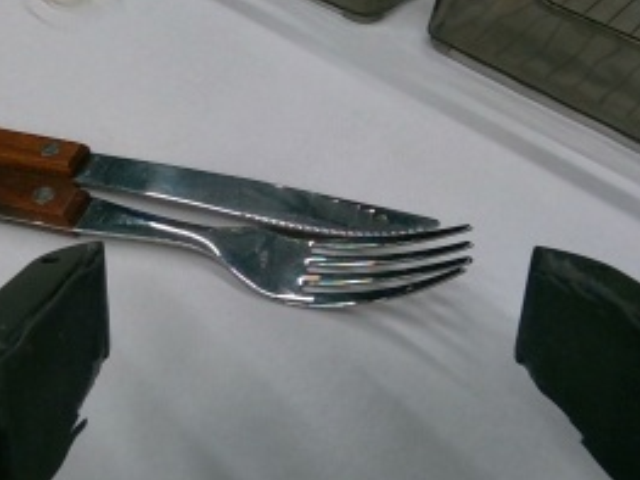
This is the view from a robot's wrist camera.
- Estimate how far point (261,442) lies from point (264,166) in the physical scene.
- about 85 mm
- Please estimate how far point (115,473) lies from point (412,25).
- about 199 mm
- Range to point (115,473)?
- about 107 mm
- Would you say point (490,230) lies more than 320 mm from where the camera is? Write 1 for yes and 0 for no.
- 0
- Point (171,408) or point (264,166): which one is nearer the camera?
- point (171,408)
